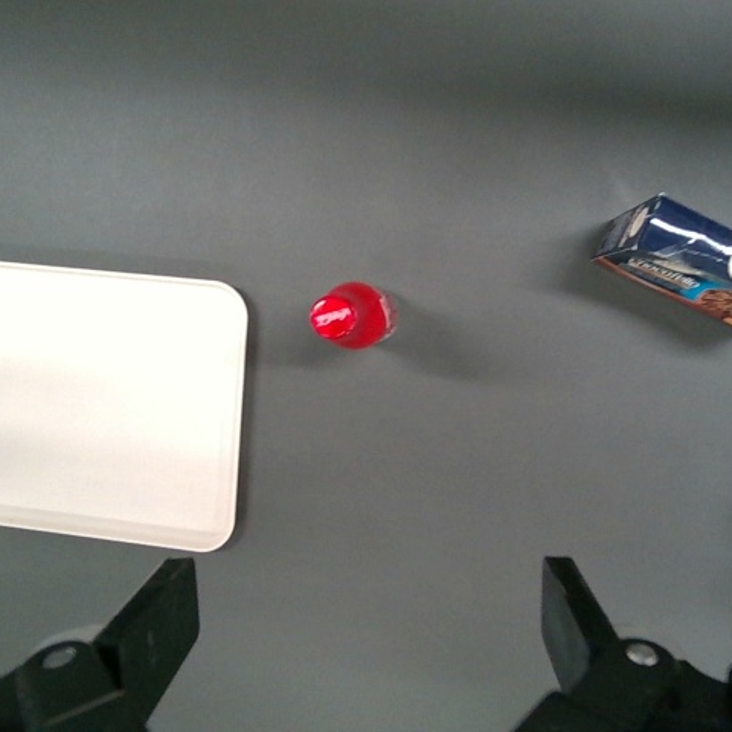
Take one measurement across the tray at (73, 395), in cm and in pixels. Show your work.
Physical size ≈ 26.8 cm
Edges: (57, 530), (81, 271)
Size in pixels = √((81 − 57)² + (530 − 271)²) = 260 px
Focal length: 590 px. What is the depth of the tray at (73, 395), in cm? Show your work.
Depth = focal length × physical size / size in pixels = 590 × 26.8 / 260 = 60.8 cm
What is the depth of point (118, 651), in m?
0.11
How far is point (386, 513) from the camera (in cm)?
57.6
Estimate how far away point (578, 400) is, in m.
0.55
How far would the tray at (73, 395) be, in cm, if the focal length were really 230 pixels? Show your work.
Depth = focal length × physical size / size in pixels = 230 × 26.8 / 260 = 23.7 cm
